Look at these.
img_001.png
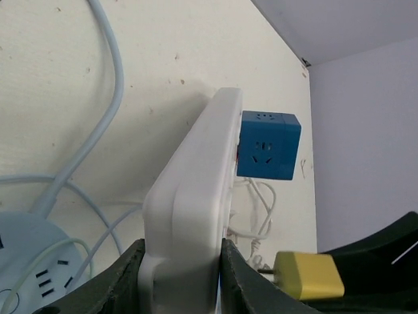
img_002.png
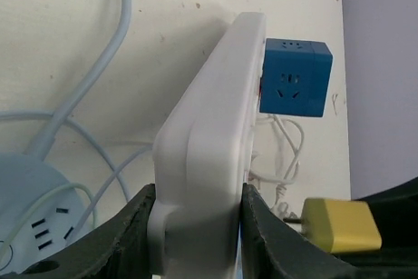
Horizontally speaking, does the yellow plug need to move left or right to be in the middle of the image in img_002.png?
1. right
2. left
2. left
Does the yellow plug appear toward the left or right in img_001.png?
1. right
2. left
1. right
